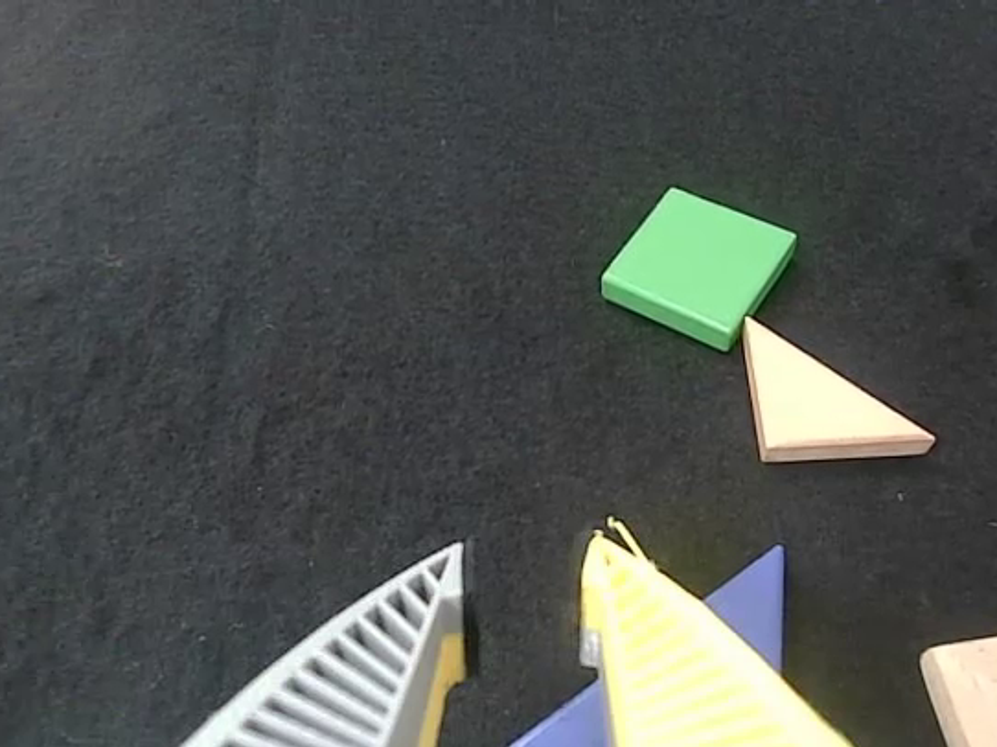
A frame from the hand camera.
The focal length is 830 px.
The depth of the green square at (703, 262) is 203 millimeters.
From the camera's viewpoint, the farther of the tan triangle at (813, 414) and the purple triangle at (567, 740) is the tan triangle.
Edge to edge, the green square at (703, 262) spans 35 millimeters.
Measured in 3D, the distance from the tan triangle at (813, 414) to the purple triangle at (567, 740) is 85 millimeters.
